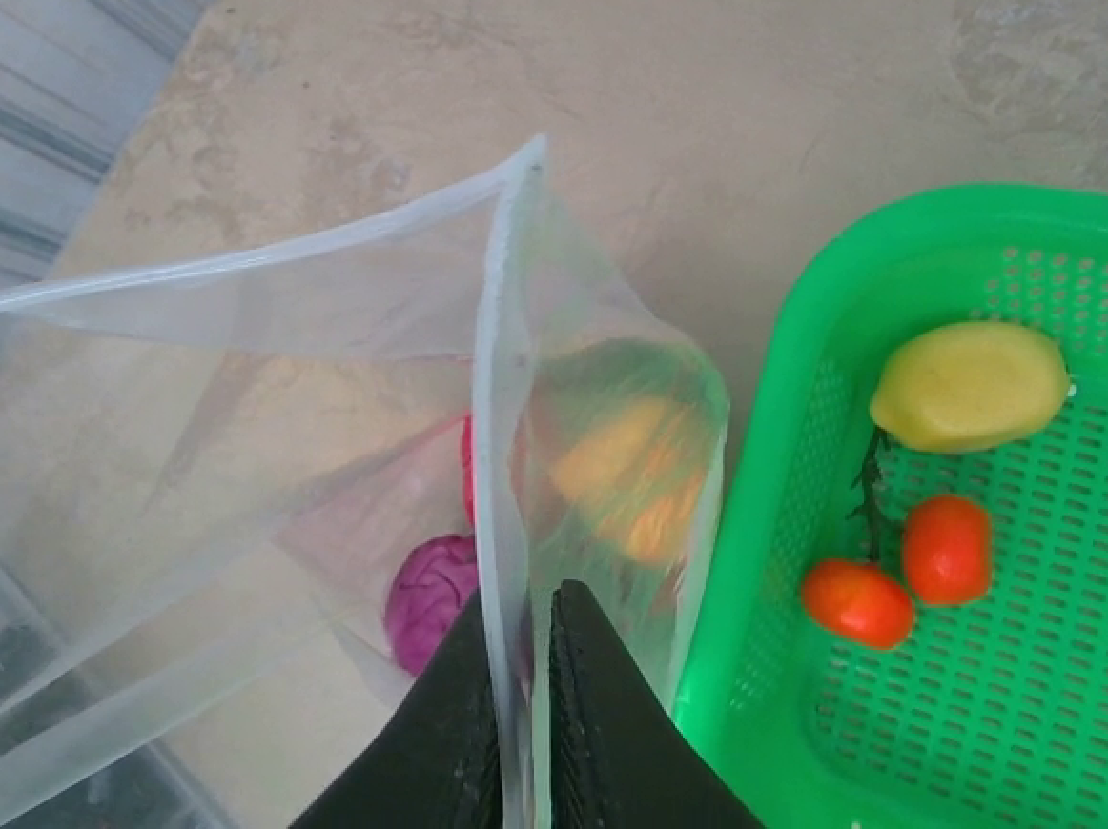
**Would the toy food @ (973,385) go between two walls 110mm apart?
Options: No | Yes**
Yes

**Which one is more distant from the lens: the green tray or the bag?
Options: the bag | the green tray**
the bag

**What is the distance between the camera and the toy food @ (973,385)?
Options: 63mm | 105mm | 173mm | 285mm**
285mm

